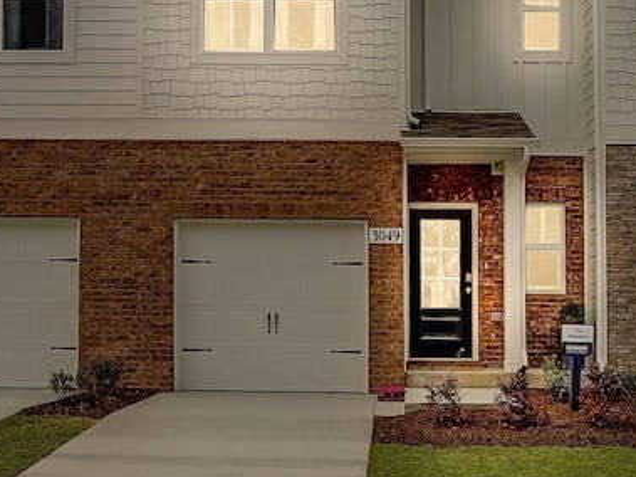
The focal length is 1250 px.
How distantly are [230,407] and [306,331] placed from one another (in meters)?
1.81

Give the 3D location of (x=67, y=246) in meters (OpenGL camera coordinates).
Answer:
(-3.30, -0.09, -16.51)

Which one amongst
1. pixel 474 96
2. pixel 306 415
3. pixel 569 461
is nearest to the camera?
pixel 569 461

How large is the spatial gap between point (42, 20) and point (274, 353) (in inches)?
211

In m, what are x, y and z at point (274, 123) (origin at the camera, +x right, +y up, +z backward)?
(-0.57, 1.50, -16.15)

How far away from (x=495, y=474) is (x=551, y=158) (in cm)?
676

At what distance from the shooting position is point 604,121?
16.2 meters

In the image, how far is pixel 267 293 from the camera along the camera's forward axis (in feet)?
53.5

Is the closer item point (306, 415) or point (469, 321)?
point (306, 415)

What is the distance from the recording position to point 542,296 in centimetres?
1713

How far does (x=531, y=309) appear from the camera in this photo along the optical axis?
17081 mm

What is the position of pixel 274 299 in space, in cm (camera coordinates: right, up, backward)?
(-57, -79, -1630)

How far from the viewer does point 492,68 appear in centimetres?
1737

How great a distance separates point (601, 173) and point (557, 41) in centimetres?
227

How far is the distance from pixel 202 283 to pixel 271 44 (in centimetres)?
324

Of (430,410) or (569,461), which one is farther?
(430,410)

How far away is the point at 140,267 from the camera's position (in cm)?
1624

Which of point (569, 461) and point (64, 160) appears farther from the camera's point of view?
point (64, 160)

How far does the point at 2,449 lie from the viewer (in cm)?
1244

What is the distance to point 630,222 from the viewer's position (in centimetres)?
1620

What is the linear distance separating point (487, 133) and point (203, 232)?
12.9 feet

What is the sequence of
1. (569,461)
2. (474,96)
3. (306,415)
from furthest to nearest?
(474,96), (306,415), (569,461)

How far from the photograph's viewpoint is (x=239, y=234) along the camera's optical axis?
16392 millimetres
